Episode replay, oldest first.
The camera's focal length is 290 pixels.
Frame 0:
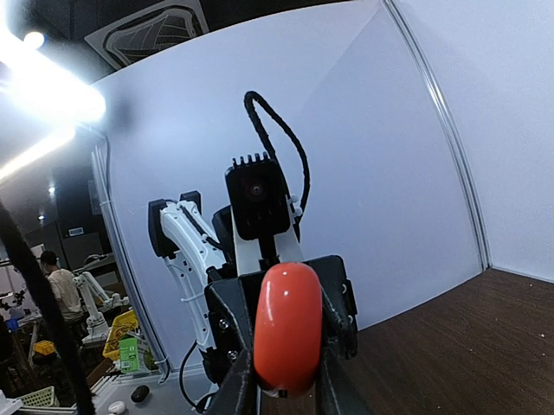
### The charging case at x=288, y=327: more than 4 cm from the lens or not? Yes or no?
yes

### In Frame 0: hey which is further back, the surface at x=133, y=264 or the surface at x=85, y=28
the surface at x=85, y=28

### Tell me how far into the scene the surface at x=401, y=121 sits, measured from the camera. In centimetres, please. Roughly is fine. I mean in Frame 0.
about 78 cm

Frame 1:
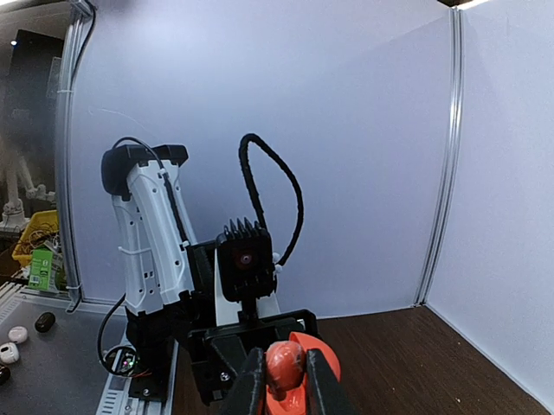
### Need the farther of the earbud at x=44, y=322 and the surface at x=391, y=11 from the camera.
the surface at x=391, y=11

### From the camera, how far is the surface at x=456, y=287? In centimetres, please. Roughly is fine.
about 73 cm

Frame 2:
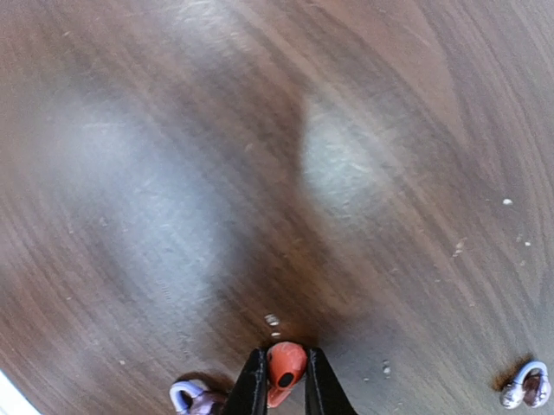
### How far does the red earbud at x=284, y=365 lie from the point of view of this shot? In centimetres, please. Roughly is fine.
about 8 cm

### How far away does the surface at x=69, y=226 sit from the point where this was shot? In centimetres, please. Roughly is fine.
about 9 cm

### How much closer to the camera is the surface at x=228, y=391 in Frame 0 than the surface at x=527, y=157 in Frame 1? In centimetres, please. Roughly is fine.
45 cm

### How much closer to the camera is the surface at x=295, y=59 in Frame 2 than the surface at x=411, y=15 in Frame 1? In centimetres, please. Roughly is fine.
58 cm

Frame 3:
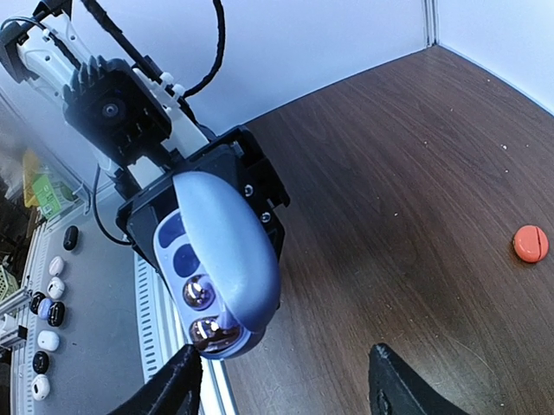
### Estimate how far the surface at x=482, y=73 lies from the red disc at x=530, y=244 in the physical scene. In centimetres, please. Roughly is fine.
about 44 cm

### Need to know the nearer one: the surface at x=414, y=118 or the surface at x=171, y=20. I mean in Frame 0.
the surface at x=414, y=118

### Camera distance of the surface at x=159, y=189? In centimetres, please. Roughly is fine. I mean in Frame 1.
about 35 cm

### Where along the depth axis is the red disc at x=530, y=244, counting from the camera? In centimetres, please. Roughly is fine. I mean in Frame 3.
about 27 cm

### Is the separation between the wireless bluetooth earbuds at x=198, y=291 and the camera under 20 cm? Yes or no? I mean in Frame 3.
yes

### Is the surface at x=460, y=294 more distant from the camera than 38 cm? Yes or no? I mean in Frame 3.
no

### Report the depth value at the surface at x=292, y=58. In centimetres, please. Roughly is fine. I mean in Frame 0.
about 77 cm

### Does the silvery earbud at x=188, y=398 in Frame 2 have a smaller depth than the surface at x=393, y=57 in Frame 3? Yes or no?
yes

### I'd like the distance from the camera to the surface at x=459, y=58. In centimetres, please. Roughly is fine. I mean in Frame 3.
about 56 cm

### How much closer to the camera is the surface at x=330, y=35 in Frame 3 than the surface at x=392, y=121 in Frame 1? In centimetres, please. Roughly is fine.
13 cm

